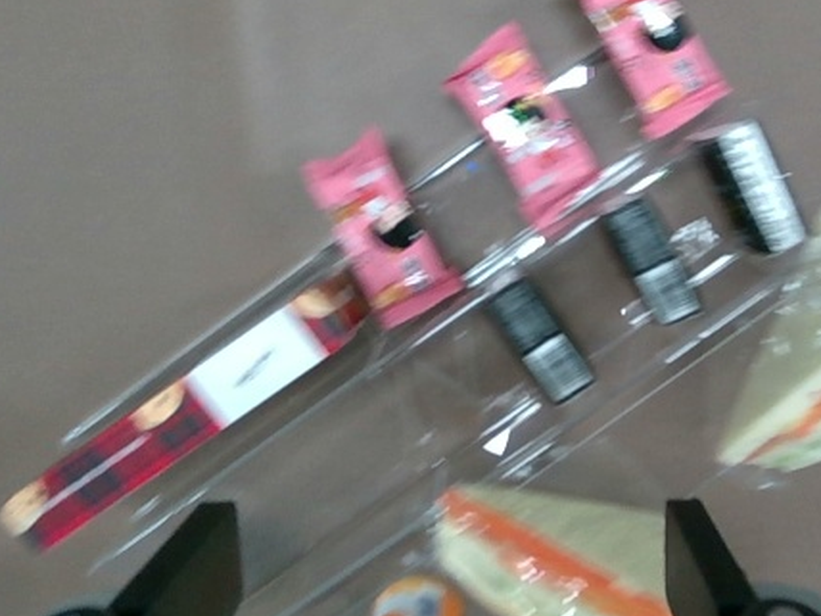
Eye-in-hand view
In the gripper frame, how far must I translate up or down so I'm aligned with the long striped sandwich at pixel <555, 568>? Use a full sentence.
=> In the wrist view, the vertical jog that puts the tool tip in line with the long striped sandwich at pixel <555, 568> is 5.1 inches down.
Compute the lateral displacement of the long striped sandwich at pixel <555, 568> from the center of the fingertips. Use a full sentence.
=> Measured left/right from the fingertips, the long striped sandwich at pixel <555, 568> sits 1.3 inches right.
How far forward is the long striped sandwich at pixel <555, 568>, measured from the fingertips along where the gripper points? Use a full sentence.
=> The forward offset of the long striped sandwich at pixel <555, 568> from the gripper's fingertips along the gripper's axis is 7.7 inches.
